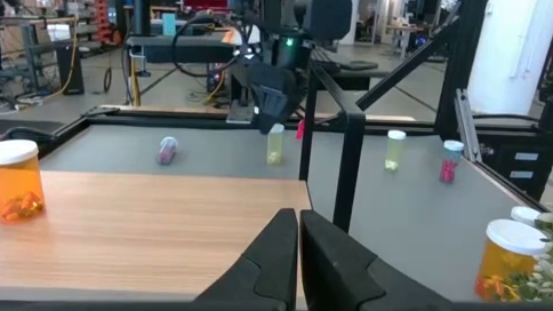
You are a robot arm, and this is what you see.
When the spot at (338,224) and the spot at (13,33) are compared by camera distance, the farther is the spot at (13,33).
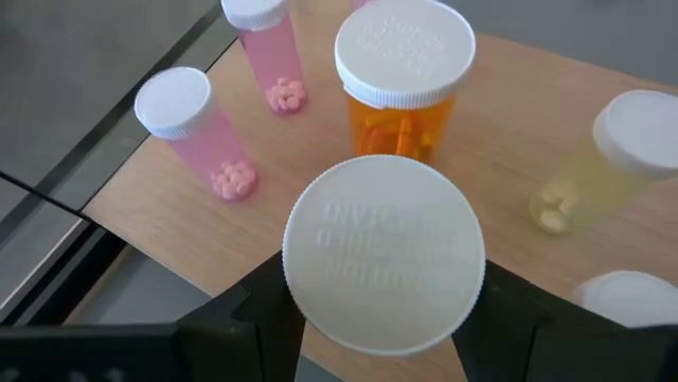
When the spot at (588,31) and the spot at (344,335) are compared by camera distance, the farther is the spot at (588,31).
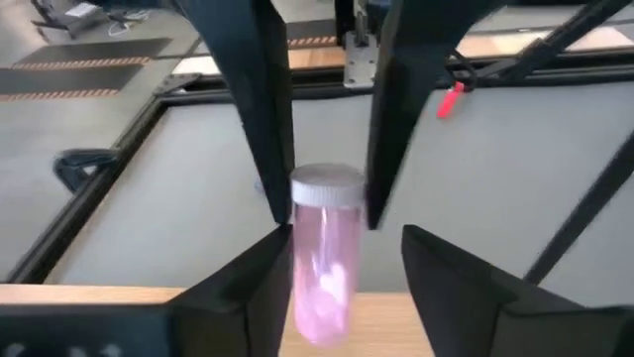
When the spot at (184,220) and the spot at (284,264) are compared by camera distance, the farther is the spot at (184,220).
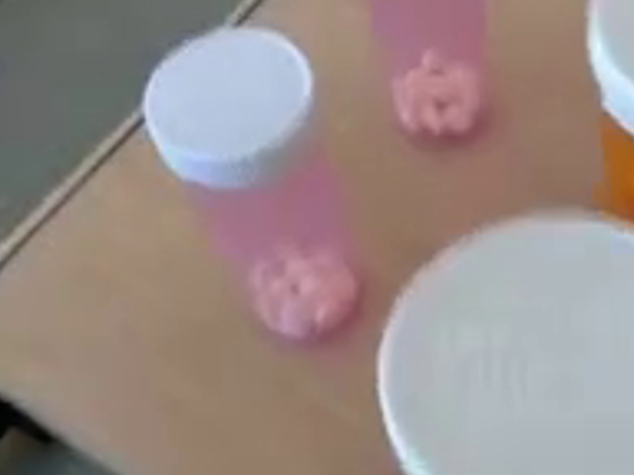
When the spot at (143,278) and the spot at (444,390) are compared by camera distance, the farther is the spot at (143,278).
